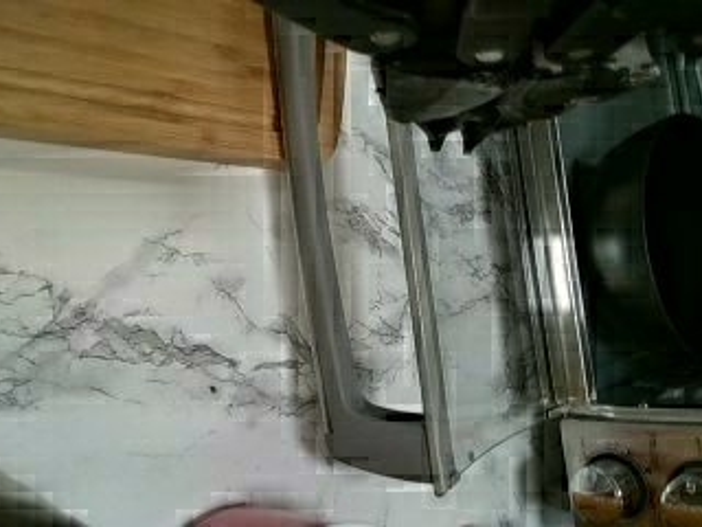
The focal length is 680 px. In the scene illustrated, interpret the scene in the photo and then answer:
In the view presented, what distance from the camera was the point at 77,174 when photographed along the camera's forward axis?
296 mm

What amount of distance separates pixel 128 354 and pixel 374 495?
0.17m

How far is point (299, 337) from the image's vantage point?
0.36 meters

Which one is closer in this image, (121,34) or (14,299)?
(14,299)

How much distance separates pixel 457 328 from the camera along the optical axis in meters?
0.44

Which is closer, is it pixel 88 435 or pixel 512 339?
pixel 88 435

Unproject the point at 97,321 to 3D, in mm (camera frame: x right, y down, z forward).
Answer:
(-111, 26, 295)

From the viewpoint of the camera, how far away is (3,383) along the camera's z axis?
26.9 centimetres

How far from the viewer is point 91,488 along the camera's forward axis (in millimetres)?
286

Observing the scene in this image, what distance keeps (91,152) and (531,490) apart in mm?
358

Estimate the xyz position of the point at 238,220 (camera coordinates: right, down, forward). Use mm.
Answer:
(-58, -22, 345)

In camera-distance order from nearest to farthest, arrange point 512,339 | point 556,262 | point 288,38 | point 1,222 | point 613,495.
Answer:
point 1,222, point 288,38, point 613,495, point 556,262, point 512,339

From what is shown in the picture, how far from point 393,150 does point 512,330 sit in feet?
0.69

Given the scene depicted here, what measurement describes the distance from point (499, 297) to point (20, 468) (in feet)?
1.03

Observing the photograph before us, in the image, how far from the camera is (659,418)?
1.320ft

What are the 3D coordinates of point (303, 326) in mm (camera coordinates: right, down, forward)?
(-25, 34, 365)

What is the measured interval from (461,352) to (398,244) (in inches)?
3.32

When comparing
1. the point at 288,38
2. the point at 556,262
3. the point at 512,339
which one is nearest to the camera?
the point at 288,38

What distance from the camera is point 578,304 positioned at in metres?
0.44

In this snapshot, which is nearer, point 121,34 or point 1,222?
point 1,222

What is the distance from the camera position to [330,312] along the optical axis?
32.8 cm

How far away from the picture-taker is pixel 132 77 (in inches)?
11.72

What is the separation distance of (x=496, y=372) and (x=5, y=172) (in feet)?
1.05
